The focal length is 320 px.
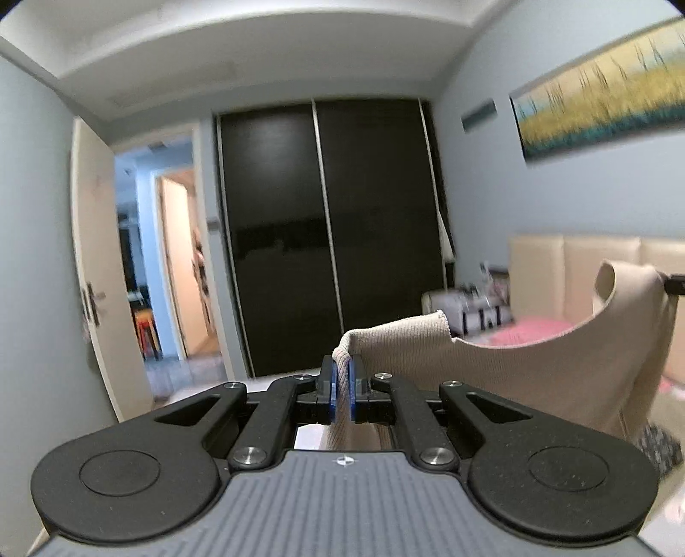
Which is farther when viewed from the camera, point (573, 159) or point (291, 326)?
point (291, 326)

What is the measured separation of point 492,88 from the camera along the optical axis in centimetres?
153.9

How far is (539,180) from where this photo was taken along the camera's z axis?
4.599 feet

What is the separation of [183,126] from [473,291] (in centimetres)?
234.1

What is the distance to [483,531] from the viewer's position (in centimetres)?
3.8

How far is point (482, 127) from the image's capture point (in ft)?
5.782

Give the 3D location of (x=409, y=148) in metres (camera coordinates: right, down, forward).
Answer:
(0.494, -1.099, 2.301)

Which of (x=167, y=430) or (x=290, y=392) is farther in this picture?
(x=290, y=392)

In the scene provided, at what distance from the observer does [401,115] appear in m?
2.260

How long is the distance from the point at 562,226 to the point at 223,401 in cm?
168.5

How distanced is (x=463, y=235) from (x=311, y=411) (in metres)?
2.399

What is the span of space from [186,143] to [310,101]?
5.170 ft

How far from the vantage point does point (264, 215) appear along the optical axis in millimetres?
2141

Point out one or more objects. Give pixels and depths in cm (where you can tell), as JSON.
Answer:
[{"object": "pink pillow", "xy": [535, 332], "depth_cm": 109.3}, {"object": "painting", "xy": [599, 85]}, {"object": "open door", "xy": [102, 274], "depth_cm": 155.7}, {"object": "dark sliding wardrobe", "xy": [329, 240], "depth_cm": 225.4}, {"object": "beige ribbed knit garment", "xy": [535, 368], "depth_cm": 16.8}]

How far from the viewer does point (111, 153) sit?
1.702 m

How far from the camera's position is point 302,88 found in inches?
79.41

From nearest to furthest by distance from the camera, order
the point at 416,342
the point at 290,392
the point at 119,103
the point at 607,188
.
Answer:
the point at 290,392
the point at 416,342
the point at 607,188
the point at 119,103

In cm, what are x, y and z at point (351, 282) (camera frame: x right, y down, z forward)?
(4.2, -5.1, 232.0)
